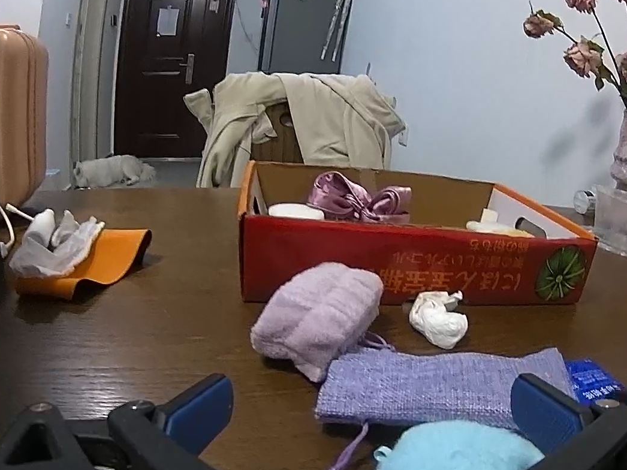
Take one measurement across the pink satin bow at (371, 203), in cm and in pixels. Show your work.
Actual size ≈ 11.0 cm
Endpoints: (311, 190), (407, 211)
Size in pixels = √((407 − 311)² + (211 − 190)²) = 98 px
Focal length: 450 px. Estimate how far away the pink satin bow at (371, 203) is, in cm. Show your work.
Depth = focal length × actual size ÷ size in pixels = 450 × 11.0 ÷ 98 = 50.5 cm
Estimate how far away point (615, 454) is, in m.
0.076
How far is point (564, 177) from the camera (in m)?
1.090
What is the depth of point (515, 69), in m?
1.249
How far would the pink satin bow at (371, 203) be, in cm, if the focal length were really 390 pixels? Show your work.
Depth = focal length × actual size ÷ size in pixels = 390 × 11.0 ÷ 98 = 43.8 cm
